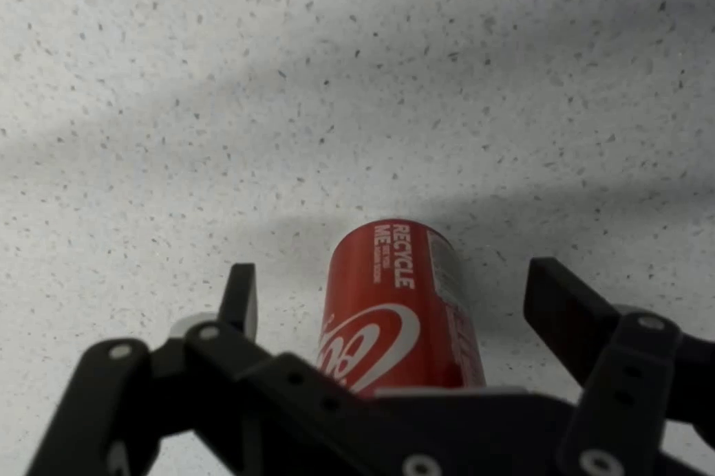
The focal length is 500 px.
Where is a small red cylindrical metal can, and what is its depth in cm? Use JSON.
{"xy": [397, 339], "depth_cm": 15.9}
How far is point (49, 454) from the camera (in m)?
0.080
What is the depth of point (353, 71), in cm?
18.6
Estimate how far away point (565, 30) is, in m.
0.169
